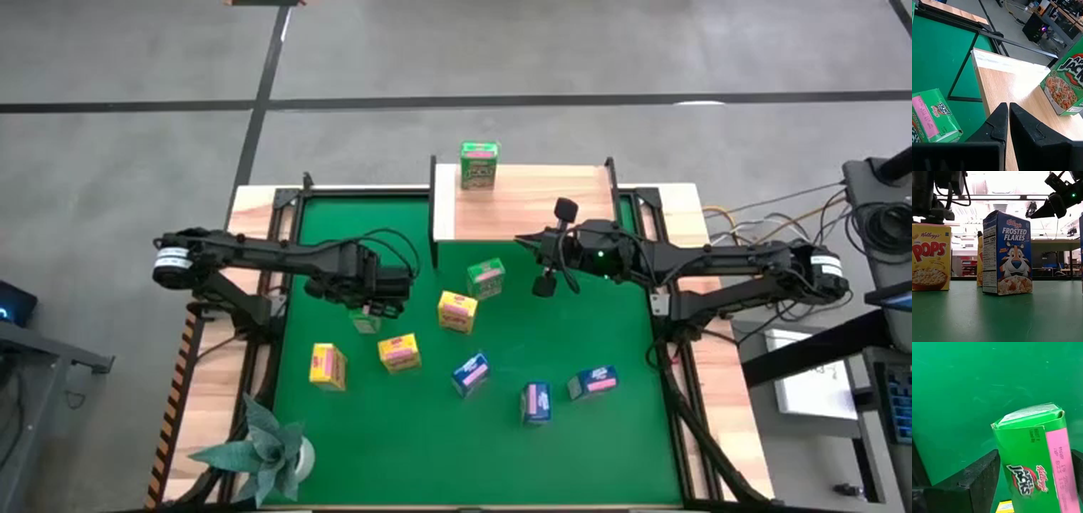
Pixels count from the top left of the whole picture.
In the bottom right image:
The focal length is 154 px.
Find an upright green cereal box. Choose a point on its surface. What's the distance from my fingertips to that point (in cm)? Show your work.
Where the fingertips would meet: at (1035, 455), depth ≈ 11.0 cm
Upright green cereal box: at (1031, 460), depth ≈ 8.7 cm
Forward = object depth - fingertip depth = 8.7 - 11.0 = -2.3 cm
Right of the fingertips ≈ -0.4 cm
Down from the fingertips ≈ -0.1 cm
Distance = √(forward² + right² + down²) = √((-2.3)² + (-0.4)² + (-0.1)²) = 2.3 cm
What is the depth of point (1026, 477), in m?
0.09
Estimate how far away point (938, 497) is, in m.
0.04
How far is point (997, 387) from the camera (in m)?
0.20
